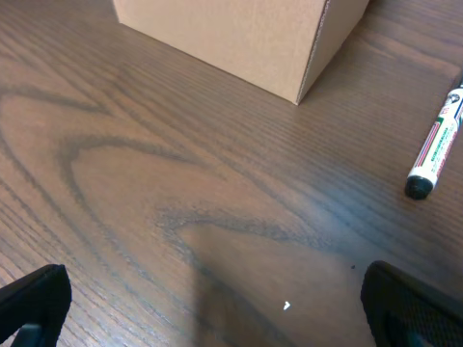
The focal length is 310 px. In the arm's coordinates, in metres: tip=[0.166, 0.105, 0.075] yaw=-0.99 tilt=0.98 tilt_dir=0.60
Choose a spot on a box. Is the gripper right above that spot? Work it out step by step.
Box: pixel (271, 40)
Where the gripper would land: (217, 320)
Error right in the image ≈ 0.037 m
Error up in the image ≈ 0.165 m
Image right, in the arm's axes = (cos(yaw), sin(yaw)) = (cos(-0.99), sin(-0.99)) = (0.549, -0.836)
Image up, in the arm's axes = (-sin(yaw), cos(yaw)) = (0.836, 0.549)
Move = error right × image right + error up × image up = 0.037 × (0.549, -0.836) + 0.165 × (0.836, 0.549) = (0.158, 0.060) m
Goal = tip + move = (0.166, 0.105) + (0.158, 0.060) = (0.324, 0.165) m
Distance to move = √(0.158² + 0.060²) = 0.169 m
Lined up (within 0.02 m)? 0.169 ≥ 0.02, so no
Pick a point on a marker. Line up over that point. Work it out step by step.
Marker: pixel (422, 181)
Where the gripper would land: (217, 320)
Error right in the image ≈ 0.126 m
Error up in the image ≈ 0.077 m
Image right, in the arm's axes = (cos(yaw), sin(yaw)) = (cos(-0.99), sin(-0.99)) = (0.549, -0.836)
Image up, in the arm's axes = (-sin(yaw), cos(yaw)) = (0.836, 0.549)
Move = error right × image right + error up × image up = 0.126 × (0.549, -0.836) + 0.077 × (0.836, 0.549) = (0.134, -0.063) m
Goal = tip + move = (0.166, 0.105) + (0.134, -0.063) = (0.300, 0.042) m
Distance to move = √(0.134² + (-0.063)²) = 0.148 m
Lined up to begin with (within 0.02 m)? 0.148 ≥ 0.02, so no
